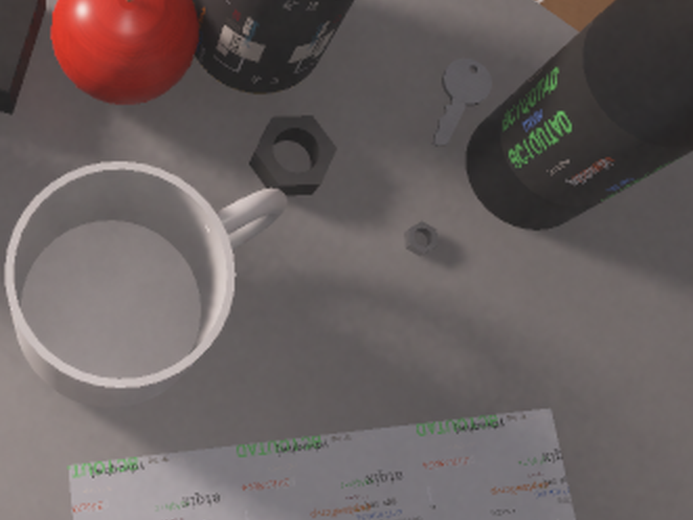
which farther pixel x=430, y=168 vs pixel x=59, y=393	Pixel x=430, y=168.
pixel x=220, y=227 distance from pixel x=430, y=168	14.4 cm.
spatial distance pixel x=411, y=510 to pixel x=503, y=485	4.2 cm.
